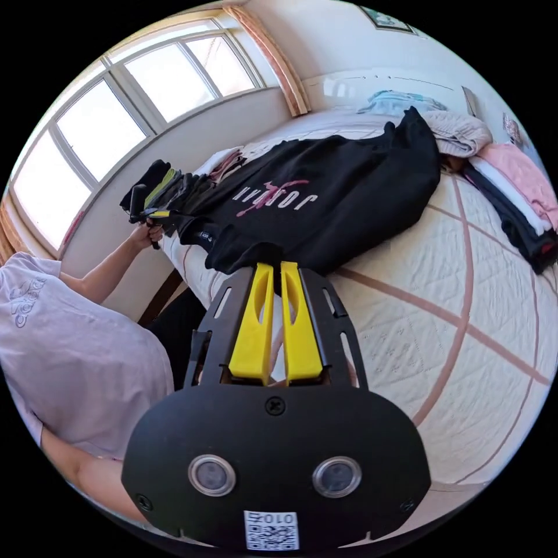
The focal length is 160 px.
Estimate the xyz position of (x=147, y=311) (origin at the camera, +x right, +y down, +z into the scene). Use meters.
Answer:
(-1.408, 0.290, 1.382)

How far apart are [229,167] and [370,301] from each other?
83.0 centimetres

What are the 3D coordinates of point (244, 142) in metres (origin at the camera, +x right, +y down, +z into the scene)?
(-0.359, -1.462, 1.267)

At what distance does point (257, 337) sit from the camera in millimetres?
71

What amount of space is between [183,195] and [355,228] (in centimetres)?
70.2

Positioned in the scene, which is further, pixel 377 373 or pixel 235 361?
pixel 377 373

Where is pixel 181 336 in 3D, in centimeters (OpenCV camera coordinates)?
(-31.7, 16.8, 45.3)

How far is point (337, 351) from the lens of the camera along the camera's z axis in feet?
0.216

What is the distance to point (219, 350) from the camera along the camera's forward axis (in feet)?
0.214

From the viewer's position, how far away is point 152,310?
1423 millimetres

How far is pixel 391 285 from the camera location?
6.83 inches

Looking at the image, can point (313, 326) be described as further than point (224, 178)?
No

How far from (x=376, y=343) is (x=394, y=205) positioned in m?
0.202

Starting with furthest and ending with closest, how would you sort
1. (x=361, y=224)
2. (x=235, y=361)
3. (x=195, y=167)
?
1. (x=195, y=167)
2. (x=361, y=224)
3. (x=235, y=361)

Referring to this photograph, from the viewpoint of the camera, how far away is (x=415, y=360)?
0.409 feet

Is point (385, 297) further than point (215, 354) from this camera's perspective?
Yes

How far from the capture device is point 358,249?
0.663ft

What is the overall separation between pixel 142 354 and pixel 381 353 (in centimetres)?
46.4

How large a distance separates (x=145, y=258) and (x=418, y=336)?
1.810m

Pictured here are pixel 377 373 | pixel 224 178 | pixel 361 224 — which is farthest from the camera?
pixel 224 178

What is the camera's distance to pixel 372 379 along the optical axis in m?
0.139

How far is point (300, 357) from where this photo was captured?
6.5 cm
